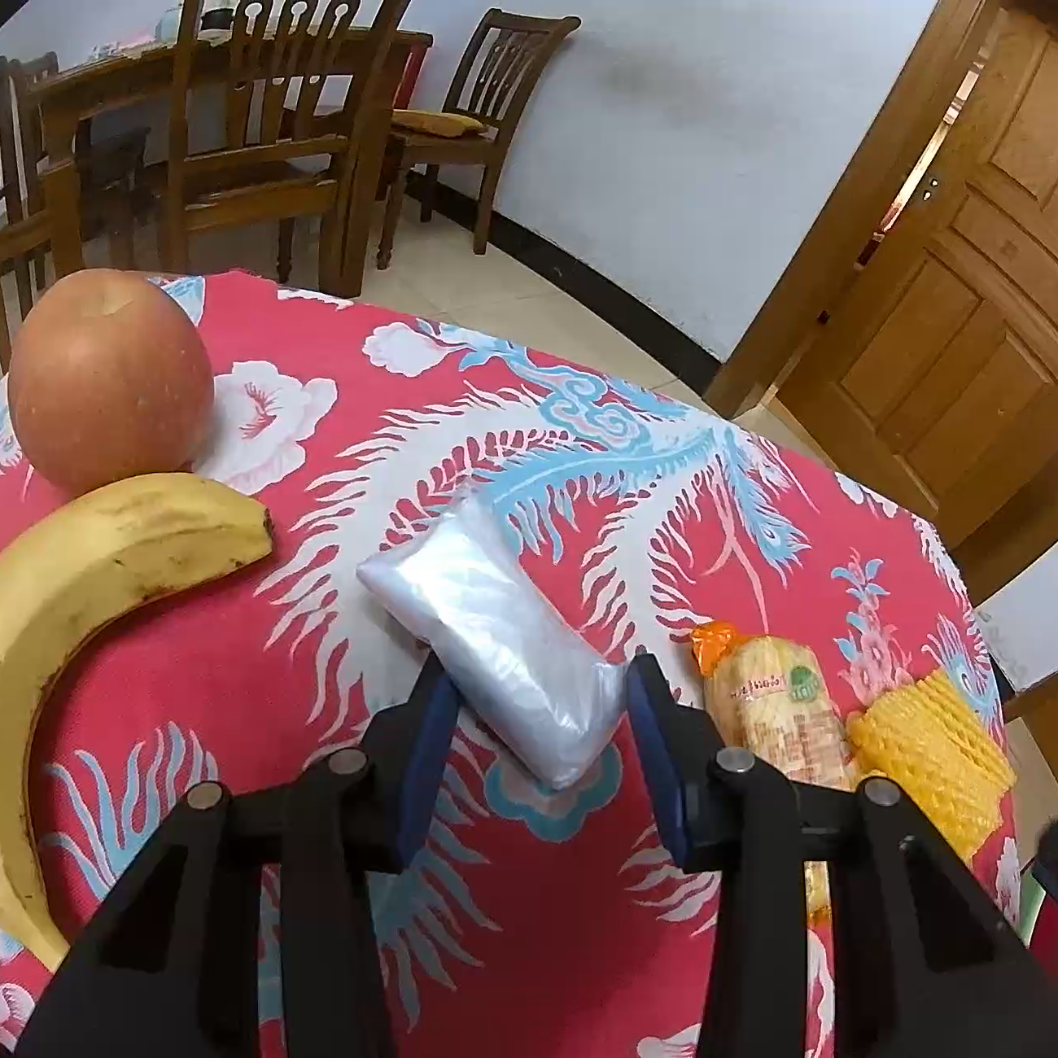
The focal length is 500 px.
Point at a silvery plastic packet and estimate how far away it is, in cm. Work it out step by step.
Pixel: (455, 585)
Edge pixels: (419, 537), (605, 746)
Size in the image = sqrt((605 - 419)**2 + (746 - 537)**2) = 280 px
Physical size ~ 6.5 cm
Depth = focal length * physical size / size in the image = 500 * 6.5 / 280 = 11.6 cm
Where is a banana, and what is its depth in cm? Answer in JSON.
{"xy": [134, 541], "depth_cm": 8.8}
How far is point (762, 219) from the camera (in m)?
0.979
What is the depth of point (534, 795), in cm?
11.7
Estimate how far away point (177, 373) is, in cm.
10.7
